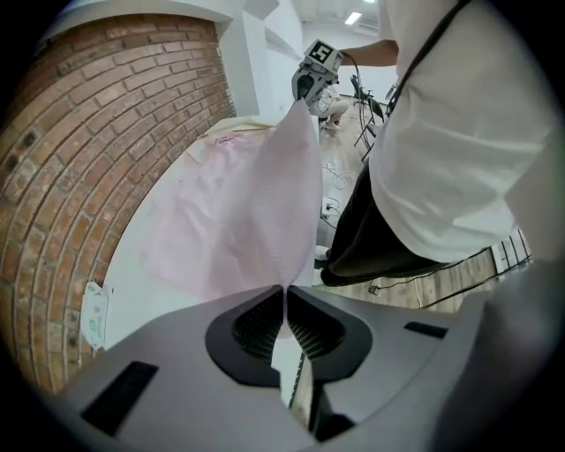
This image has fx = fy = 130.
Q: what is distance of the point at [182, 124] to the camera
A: 46.2 centimetres
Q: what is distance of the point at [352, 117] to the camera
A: 210.7 centimetres
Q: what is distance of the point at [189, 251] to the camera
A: 24.8 centimetres
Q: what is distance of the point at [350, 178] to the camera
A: 124.5 centimetres
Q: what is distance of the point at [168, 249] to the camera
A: 25.2 centimetres
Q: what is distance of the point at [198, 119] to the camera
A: 54.3 centimetres
